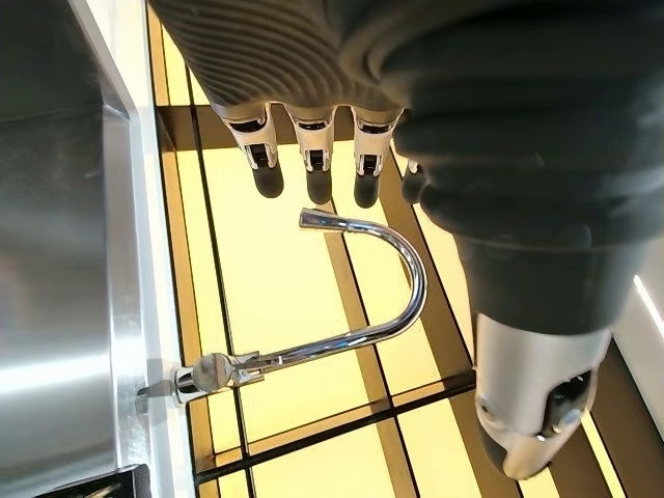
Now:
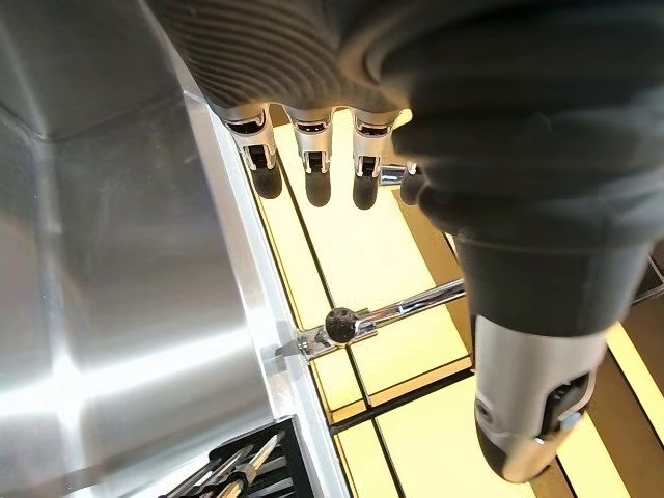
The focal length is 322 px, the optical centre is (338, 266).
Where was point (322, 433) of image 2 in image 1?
[175, 484]
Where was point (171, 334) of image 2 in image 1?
[22, 359]
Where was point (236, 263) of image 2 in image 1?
[115, 287]
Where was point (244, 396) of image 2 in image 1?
[88, 438]
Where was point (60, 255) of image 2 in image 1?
out of view
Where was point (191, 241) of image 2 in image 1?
[71, 258]
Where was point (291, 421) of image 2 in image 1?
[131, 473]
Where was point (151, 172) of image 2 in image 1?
[47, 181]
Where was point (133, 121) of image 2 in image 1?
[40, 128]
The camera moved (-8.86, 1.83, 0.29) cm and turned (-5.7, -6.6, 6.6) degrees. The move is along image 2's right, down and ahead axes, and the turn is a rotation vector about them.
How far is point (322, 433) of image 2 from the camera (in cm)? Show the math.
Same point in image 1: (175, 484)
Lens distortion: small
Corrected for the turn = (175, 484) rotated by (5.7, 6.6, -6.6) degrees = (248, 445)
Shift in x = 248 - 322 = -74 px
Pixels from centre = 248 - 338 = -90 px
Depth = (focal length * move right - pixels from centre * move ahead) / shift = (322 * (-8.86) - (-90) * 0.29) / (-74) = (-2852.92 - (-26.1)) / (-74) = -2826.82 / (-74) = 38.2 cm
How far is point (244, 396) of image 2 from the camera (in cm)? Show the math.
Same point in image 1: (88, 438)
Lens distortion: small
Corrected for the turn = (88, 438) rotated by (5.7, 6.6, -6.6) degrees = (169, 410)
Shift in x = 169 - 244 = -75 px
Pixels from centre = 169 - 338 = -169 px
Depth = (focal length * move right - pixels from centre * move ahead) / shift = (322 * (-8.86) - (-169) * 0.29) / (-75) = (-2852.92 - (-49.01)) / (-75) = -2803.91 / (-75) = 37.4 cm
